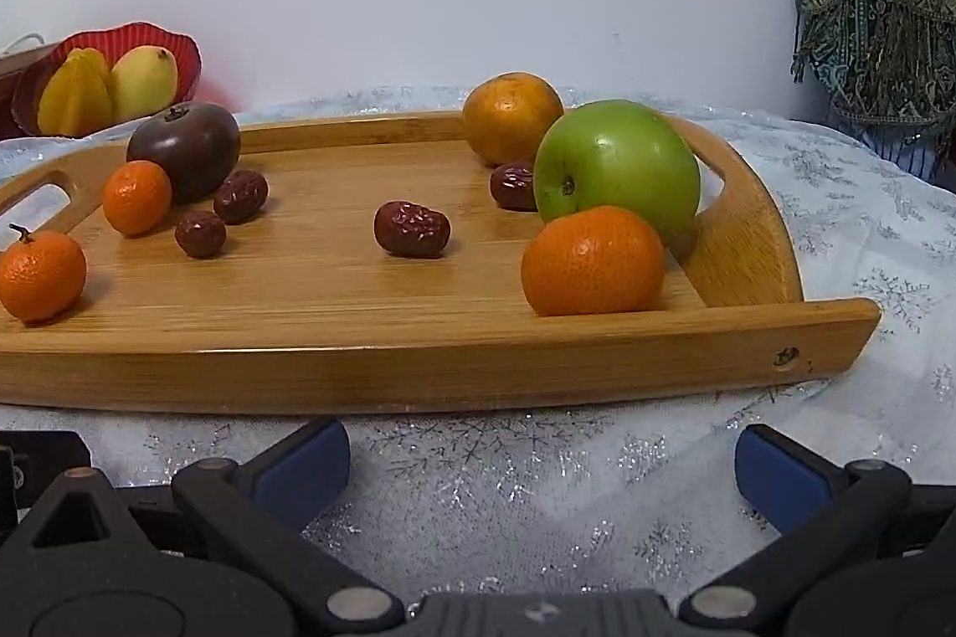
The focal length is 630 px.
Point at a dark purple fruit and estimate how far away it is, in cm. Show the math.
Location: (409, 229)
Edge pixels: (374, 221), (448, 240)
Size in pixels = √((448 - 374)² + (240 - 221)²) = 76 px
Real size ≈ 2.9 cm
Depth = focal length · real size / size in pixels = 630 · 2.9 / 76 = 24.0 cm
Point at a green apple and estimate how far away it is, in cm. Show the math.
Location: (609, 150)
Edge pixels: (538, 151), (700, 182)
Size in pixels = √((700 - 538)² + (182 - 151)²) = 165 px
Real size ≈ 5.7 cm
Depth = focal length · real size / size in pixels = 630 · 5.7 / 165 = 21.8 cm
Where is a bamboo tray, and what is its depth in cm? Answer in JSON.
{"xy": [274, 342], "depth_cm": 14.9}
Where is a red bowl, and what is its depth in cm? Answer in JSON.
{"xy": [116, 40], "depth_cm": 56.0}
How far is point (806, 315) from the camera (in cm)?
16.3
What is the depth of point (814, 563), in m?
0.063
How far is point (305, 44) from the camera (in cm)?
65.4
